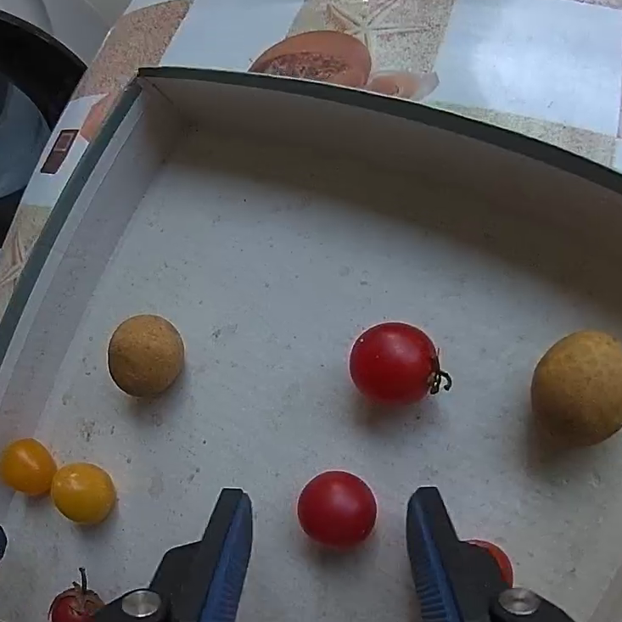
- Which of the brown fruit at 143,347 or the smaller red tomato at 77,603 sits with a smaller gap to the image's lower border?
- the smaller red tomato
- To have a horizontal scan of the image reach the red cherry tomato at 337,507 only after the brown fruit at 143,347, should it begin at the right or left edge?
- left
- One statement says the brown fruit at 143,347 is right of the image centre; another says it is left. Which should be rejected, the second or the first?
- the first
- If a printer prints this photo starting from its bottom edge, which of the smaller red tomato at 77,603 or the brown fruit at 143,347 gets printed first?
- the smaller red tomato
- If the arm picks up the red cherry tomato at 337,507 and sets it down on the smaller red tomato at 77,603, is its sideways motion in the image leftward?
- yes
